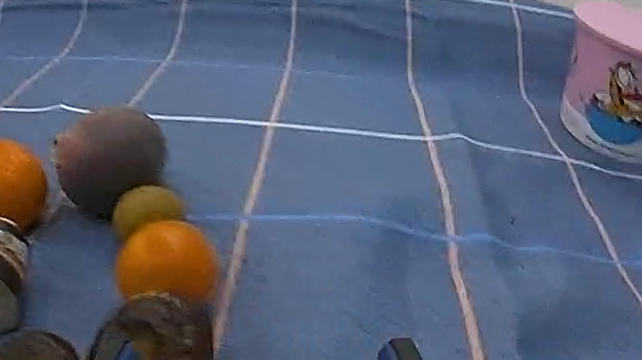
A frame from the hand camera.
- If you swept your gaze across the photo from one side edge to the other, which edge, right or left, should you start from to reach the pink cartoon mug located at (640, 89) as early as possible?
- Right
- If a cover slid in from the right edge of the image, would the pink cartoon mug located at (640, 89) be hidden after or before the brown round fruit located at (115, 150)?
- Before
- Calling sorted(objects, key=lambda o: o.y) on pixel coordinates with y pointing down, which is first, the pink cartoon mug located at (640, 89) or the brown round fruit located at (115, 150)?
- The pink cartoon mug
